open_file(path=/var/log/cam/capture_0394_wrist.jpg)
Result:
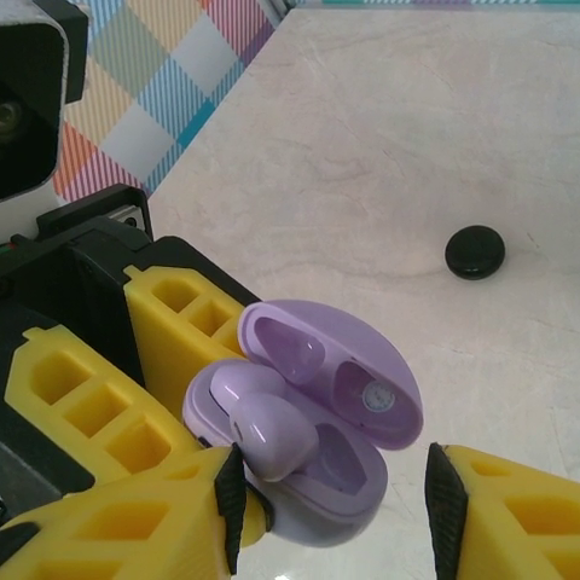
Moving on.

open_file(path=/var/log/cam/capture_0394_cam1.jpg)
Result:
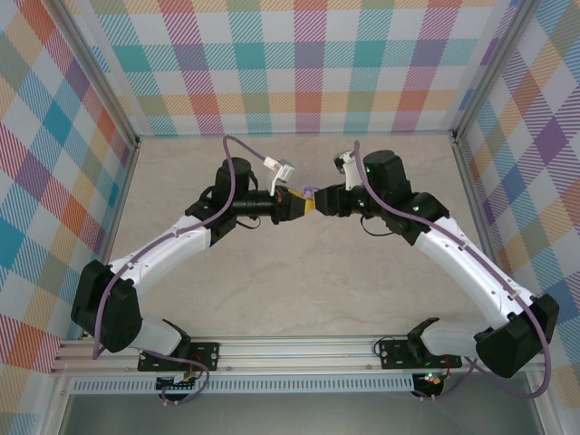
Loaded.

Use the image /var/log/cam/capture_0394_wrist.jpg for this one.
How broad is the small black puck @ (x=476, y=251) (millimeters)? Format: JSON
{"value_mm": 49}
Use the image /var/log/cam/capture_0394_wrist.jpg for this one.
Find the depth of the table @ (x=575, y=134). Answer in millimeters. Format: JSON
{"value_mm": 421}
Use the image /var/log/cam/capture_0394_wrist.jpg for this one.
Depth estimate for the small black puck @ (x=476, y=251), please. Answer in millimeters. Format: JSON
{"value_mm": 395}
